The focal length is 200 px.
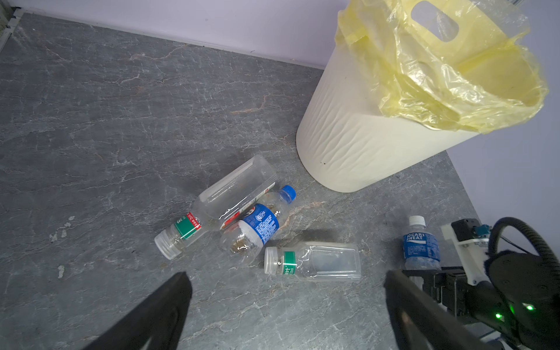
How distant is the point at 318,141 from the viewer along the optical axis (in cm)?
37.9

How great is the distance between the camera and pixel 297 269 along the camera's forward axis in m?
0.33

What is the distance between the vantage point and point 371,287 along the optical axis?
15.55 inches

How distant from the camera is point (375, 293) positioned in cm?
39.3

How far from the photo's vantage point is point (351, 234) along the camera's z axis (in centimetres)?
42.8

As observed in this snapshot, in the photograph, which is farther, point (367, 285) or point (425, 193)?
point (425, 193)

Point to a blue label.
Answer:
(260, 224)

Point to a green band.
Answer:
(289, 263)

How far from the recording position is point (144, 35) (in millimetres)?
469

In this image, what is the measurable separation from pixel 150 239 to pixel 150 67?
1.160 ft

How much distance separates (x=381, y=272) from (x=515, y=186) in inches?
18.37

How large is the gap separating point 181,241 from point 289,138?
0.995 ft

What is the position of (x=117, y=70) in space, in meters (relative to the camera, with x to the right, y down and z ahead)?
(-0.349, -0.199, 0.412)

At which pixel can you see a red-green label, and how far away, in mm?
[188,226], 294 mm

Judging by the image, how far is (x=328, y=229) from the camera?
41.5cm

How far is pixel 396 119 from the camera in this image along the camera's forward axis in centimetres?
24.6

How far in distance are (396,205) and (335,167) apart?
236 mm

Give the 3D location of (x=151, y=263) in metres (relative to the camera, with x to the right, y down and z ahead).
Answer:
(-0.204, 0.131, 0.304)

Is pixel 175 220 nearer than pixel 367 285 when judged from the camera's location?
Yes

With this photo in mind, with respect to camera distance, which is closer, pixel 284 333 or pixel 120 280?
pixel 120 280
